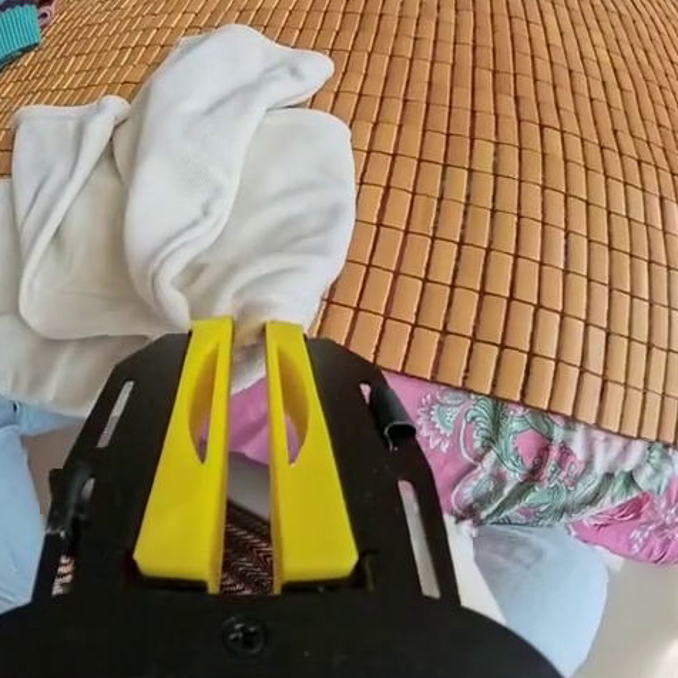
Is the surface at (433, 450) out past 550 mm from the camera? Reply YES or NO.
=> NO
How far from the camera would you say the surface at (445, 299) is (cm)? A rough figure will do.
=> 29 cm
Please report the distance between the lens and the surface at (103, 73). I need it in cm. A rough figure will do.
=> 38 cm
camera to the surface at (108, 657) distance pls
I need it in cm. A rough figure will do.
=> 4 cm
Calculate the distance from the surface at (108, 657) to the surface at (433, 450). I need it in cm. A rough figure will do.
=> 25 cm
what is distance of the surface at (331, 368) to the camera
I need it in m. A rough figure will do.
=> 0.10 m
